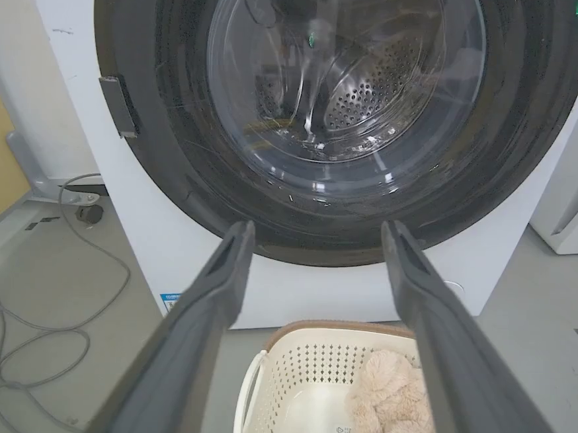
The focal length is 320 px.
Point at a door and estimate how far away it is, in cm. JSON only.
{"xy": [518, 147], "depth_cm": 37.5}
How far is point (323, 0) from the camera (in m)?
0.342
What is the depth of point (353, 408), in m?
0.449
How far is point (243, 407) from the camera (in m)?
0.369
